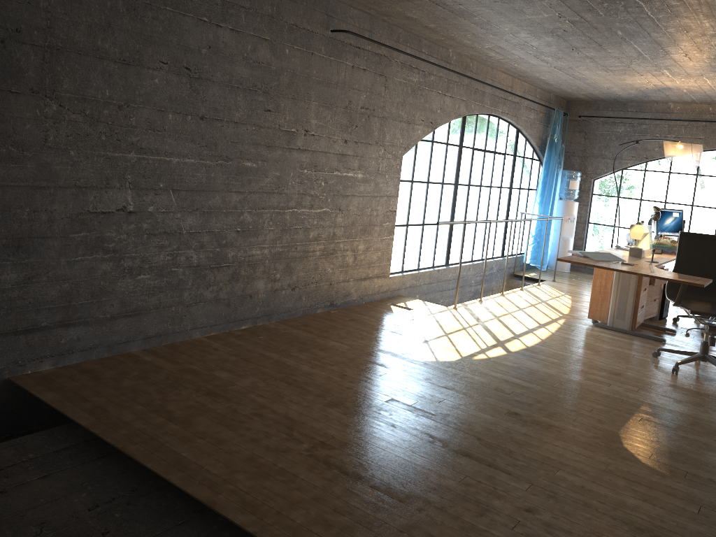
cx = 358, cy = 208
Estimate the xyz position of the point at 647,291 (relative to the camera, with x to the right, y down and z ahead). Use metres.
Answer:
(2.75, 0.78, 5.86)

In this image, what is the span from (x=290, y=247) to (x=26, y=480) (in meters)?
2.60

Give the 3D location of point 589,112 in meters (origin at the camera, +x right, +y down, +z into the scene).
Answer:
(3.40, -1.42, 9.07)

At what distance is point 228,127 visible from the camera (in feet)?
13.6

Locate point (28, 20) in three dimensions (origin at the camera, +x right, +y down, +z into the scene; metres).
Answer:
(-1.62, -0.92, 3.03)

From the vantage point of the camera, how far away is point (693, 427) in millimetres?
3480

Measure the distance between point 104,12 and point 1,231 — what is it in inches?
49.8

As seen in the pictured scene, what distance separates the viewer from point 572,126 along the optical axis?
30.2 feet

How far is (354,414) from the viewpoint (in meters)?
3.16

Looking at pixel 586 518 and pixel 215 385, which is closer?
pixel 586 518

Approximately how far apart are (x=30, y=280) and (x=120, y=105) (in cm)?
106

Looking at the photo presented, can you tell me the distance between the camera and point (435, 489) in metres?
2.51

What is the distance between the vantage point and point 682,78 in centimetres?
655

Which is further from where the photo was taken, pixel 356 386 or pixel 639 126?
pixel 639 126

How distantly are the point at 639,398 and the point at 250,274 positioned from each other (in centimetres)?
271

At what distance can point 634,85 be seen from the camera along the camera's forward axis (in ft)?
24.0

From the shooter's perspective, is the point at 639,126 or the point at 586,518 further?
the point at 639,126

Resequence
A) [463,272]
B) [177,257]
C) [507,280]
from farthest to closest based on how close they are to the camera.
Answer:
1. [507,280]
2. [463,272]
3. [177,257]

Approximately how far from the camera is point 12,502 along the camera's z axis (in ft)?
7.42

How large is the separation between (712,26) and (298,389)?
3.81 meters

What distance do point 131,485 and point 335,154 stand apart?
3.12 meters

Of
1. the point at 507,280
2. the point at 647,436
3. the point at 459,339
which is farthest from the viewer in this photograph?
the point at 507,280

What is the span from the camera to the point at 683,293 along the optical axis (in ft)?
14.9
